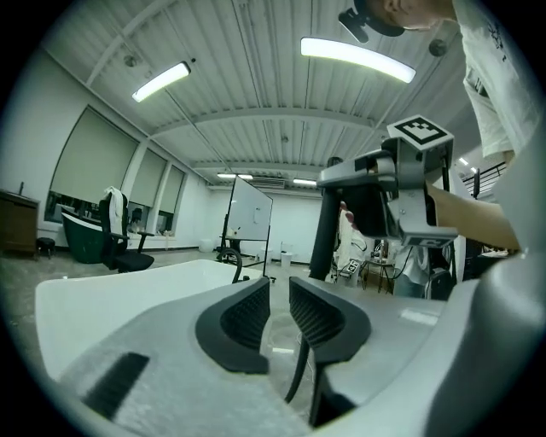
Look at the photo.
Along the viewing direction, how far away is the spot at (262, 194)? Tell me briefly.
Roughly 2.45 meters.
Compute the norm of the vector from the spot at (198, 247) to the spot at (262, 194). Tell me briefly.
Best guess: 3.94 meters.
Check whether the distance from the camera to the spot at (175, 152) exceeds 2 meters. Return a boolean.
true
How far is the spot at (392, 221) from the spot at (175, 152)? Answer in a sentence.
That's roughly 4.50 meters.
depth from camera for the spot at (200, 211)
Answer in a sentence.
It's roughly 4.64 meters from the lens.
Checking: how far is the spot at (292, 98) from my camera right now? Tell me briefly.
Close to 1.54 meters.
